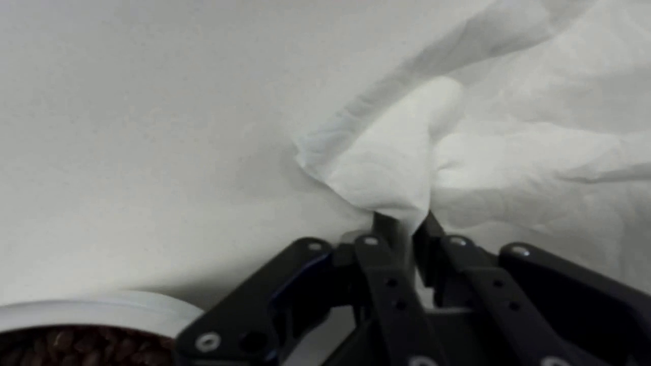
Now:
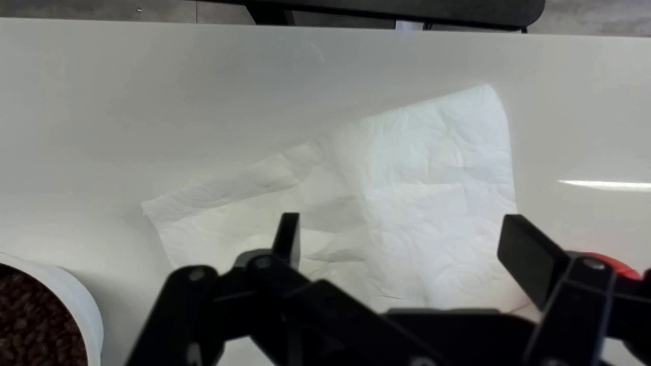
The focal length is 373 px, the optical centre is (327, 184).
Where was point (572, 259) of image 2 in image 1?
on the gripper
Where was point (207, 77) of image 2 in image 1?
out of view
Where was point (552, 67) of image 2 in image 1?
out of view
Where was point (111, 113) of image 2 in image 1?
out of view
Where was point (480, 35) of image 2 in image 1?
out of view
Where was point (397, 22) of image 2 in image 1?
out of view
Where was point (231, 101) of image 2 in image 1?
out of view
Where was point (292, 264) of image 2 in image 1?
on the gripper
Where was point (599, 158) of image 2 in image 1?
out of view
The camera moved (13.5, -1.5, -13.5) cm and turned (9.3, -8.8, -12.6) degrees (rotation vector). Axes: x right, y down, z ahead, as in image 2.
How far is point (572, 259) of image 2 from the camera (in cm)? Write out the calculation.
Same point in image 1: it moves with the camera, so can't triangulate
Depth by eye: about 11.9 cm
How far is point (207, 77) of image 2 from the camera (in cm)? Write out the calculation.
Same point in image 1: out of view, so can't triangulate
Depth by eye: about 27.6 cm
